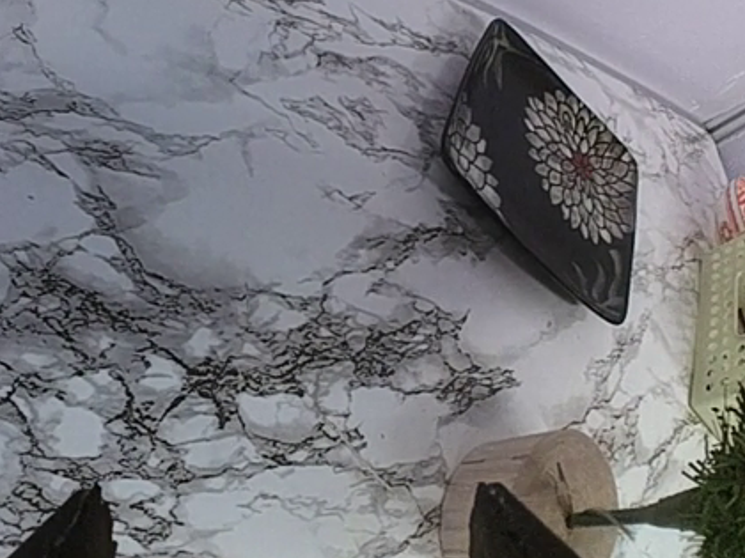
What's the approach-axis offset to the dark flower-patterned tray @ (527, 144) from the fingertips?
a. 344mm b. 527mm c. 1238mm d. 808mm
a. 344mm
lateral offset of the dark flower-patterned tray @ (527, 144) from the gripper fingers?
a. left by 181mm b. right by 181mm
b. right by 181mm
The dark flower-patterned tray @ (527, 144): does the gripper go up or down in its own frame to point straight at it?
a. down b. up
a. down
